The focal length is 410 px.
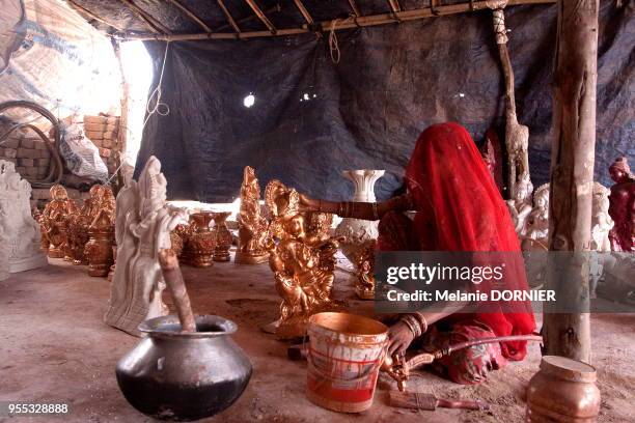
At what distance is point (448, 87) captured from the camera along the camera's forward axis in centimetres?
546

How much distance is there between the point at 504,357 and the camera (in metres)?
2.59

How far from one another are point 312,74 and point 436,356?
4820 millimetres

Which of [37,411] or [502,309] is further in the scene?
[502,309]

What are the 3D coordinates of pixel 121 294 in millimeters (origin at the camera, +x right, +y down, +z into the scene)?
(-1421, 607, 2977)

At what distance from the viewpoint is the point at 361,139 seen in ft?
19.3

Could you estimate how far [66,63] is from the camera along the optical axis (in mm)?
6520

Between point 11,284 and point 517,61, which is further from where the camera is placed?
point 517,61

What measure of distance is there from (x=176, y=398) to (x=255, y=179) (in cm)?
432

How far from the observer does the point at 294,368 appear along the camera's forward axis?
2418 millimetres

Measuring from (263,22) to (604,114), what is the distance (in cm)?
467

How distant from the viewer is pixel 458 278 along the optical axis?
251 cm

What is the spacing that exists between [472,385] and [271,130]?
478 cm

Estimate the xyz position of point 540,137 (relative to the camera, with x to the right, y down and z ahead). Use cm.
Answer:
(286, -95, 526)

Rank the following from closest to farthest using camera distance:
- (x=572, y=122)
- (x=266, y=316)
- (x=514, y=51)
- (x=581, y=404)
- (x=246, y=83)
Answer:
(x=581, y=404) → (x=572, y=122) → (x=266, y=316) → (x=514, y=51) → (x=246, y=83)

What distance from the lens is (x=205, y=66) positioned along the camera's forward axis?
640cm

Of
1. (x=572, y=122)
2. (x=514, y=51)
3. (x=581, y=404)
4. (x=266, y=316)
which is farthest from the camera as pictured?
(x=514, y=51)

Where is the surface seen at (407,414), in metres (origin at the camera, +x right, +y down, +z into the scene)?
(0.43, 0.98, 1.97)

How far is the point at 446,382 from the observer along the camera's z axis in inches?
93.2

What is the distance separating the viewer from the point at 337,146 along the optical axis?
5.93m

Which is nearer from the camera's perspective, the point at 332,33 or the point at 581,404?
the point at 581,404

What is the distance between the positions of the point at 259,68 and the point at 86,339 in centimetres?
473

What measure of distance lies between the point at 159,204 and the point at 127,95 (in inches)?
246
